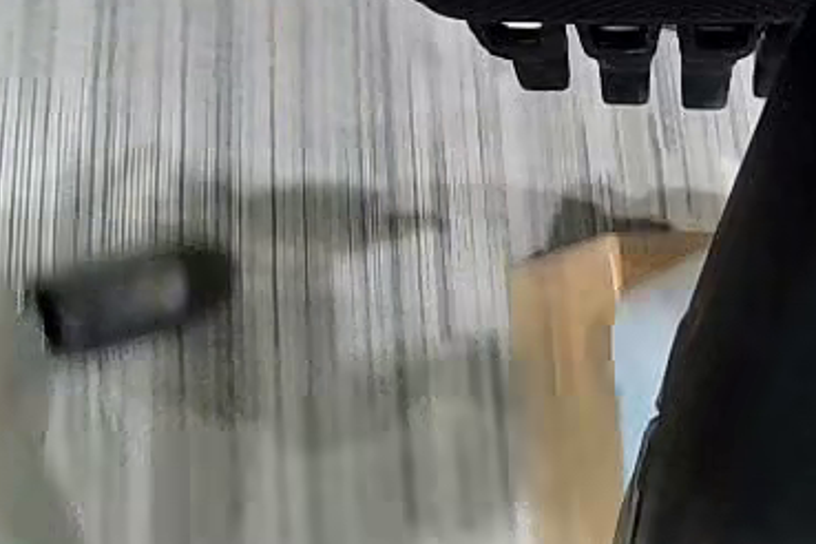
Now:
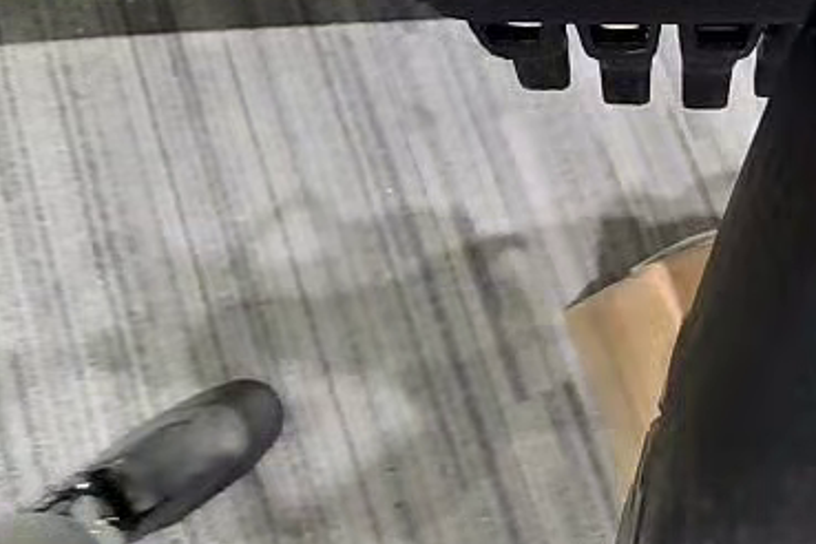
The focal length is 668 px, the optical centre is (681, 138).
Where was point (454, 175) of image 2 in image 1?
[444, 118]
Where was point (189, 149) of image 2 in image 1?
[214, 23]
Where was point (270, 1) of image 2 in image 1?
out of view
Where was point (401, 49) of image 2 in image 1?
out of view
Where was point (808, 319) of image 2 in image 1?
on the gripper
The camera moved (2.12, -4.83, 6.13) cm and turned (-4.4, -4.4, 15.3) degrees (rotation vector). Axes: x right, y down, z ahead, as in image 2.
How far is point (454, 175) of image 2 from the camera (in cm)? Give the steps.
Same point in image 1: (444, 118)
Lens distortion: small
With the camera's turn undone = (444, 118) rotated by (4.4, 4.4, -15.3) degrees = (496, 123)
Parallax in y = 123 - 175 = -52 px
Pixels from centre = 123 - 138 = -15 px
Depth = (focal length × move down - pixels from centre × move ahead) / parallax = (668 × (-4.83) - (-15) × 6.13) / (-52) = (-3226.44 - (-91.95)) / (-52) = -3134.49 / (-52) = 60.3 cm
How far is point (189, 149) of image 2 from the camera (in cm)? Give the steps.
Same point in image 1: (214, 23)
Lens distortion: small
With the camera's turn undone = (214, 23) rotated by (4.4, 4.4, -15.3) degrees = (263, 94)
Parallax in x = 263 - 189 = 74 px
Pixels from centre = 263 - 681 = -418 px
Depth = (focal length × move right - pixels from centre × move ahead) / parallax = (668 × 2.12 - (-418) × 6.13) / 74 = (1416.16 - (-2562.34)) / 74 = 3978.5 / 74 = 53.8 cm
